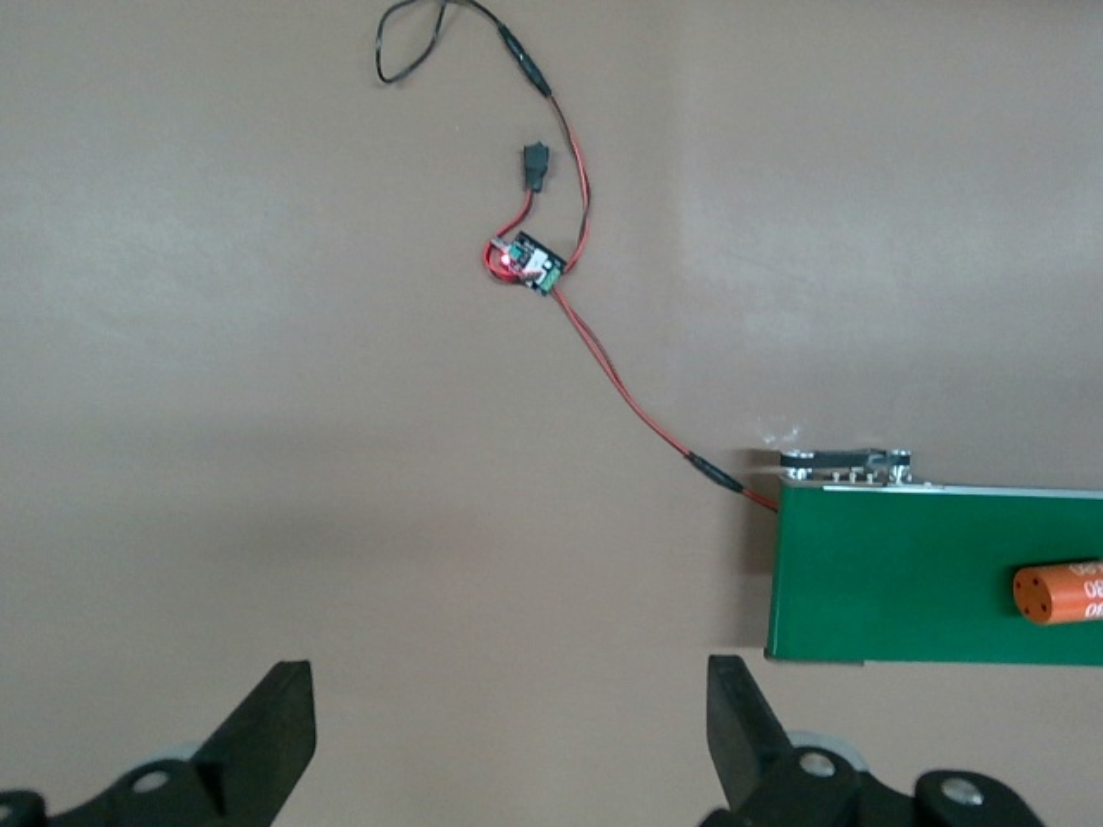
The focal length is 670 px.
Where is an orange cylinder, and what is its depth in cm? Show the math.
Pixel: (1062, 593)
Opposite edges: (1057, 566), (1062, 622)
Span in the image = sqrt((1062 - 1057)**2 + (622 - 566)**2) = 56 px
Actual span ~ 4.4 cm
Distance from the camera = focal length * actual span / span in the image = 670 * 4.4 / 56 = 52.6 cm
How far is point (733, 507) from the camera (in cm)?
61.3
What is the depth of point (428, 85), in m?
0.560
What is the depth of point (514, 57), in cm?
55.8
